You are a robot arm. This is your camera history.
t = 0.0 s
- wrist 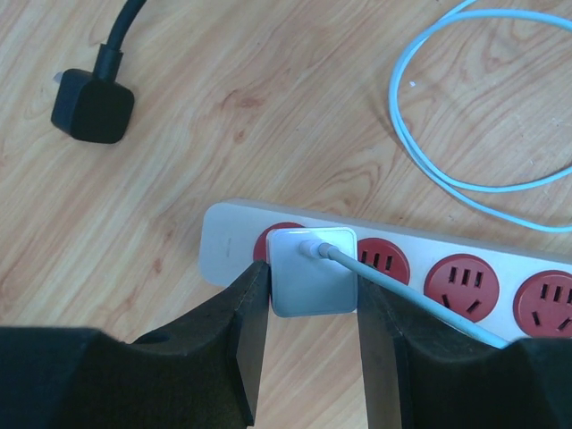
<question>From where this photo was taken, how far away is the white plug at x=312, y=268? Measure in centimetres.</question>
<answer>13.9 centimetres</answer>
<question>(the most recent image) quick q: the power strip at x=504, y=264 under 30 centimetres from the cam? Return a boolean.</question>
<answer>True</answer>
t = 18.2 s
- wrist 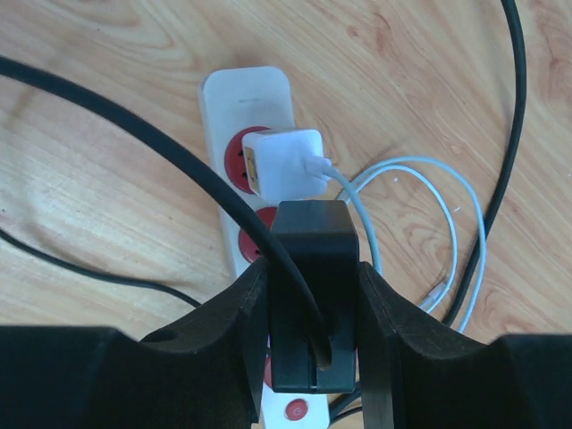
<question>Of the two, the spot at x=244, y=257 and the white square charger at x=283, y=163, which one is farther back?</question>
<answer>The spot at x=244, y=257</answer>
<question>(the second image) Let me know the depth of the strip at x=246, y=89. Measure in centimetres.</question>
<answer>20.2 centimetres</answer>
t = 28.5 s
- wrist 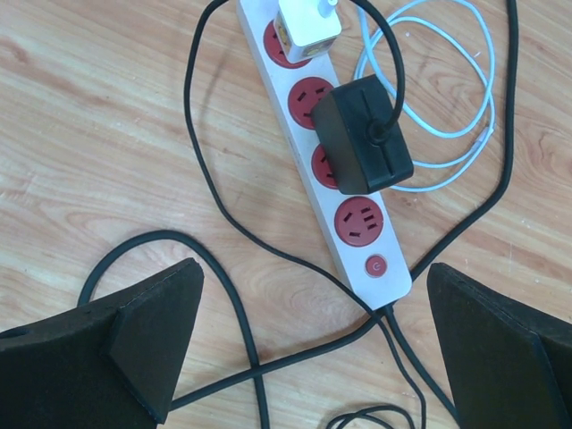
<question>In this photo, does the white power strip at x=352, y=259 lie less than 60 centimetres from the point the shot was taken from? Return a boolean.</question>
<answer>True</answer>
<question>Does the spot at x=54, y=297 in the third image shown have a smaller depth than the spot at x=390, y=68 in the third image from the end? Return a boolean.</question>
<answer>False</answer>
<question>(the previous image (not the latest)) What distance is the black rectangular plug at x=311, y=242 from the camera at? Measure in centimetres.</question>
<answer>12.0 centimetres</answer>
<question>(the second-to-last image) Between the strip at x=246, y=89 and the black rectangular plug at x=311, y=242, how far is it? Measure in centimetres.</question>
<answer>11.3 centimetres</answer>
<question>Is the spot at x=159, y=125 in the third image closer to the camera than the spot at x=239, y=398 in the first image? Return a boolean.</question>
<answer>False</answer>
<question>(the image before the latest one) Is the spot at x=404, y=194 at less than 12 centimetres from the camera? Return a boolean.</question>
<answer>False</answer>
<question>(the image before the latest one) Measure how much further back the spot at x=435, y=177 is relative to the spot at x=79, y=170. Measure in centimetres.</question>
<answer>6.7 centimetres</answer>
